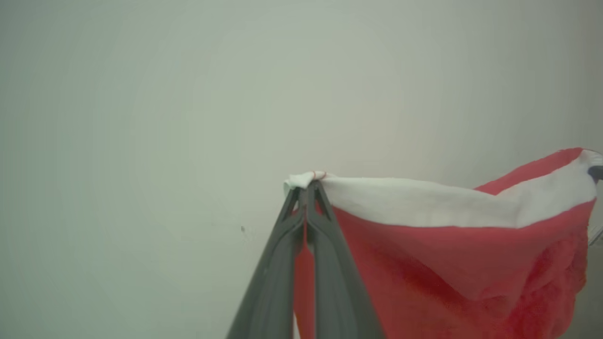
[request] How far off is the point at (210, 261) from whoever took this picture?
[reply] ~10.7 in
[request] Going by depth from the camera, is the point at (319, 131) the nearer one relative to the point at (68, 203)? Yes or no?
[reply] No
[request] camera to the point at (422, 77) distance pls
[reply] ~15.2 in
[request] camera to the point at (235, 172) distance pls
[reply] ~10.6 in
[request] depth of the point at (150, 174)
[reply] ~9.3 in
